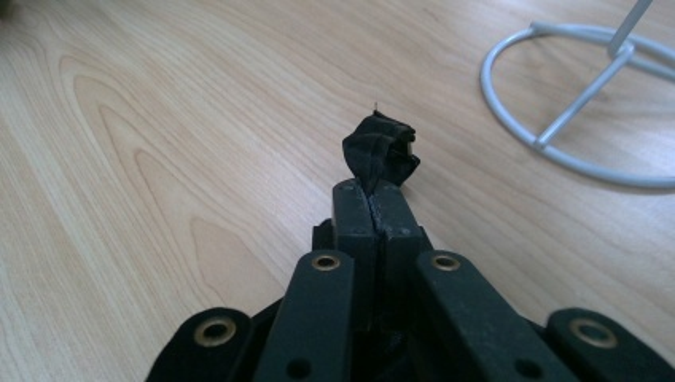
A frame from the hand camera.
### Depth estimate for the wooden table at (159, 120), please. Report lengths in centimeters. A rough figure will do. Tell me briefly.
In this image, the depth of the wooden table at (159, 120) is roughly 20cm.

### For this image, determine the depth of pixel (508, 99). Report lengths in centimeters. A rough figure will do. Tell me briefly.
In camera coordinates, pixel (508, 99) has a depth of 20cm.

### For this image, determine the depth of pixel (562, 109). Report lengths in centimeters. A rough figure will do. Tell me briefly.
From the viewpoint of this photo, pixel (562, 109) is 20cm away.

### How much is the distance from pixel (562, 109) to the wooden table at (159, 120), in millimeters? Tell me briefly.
Measured in 3D, the distance from pixel (562, 109) to the wooden table at (159, 120) is 231mm.

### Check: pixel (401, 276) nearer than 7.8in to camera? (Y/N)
Y

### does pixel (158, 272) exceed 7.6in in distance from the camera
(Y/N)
N

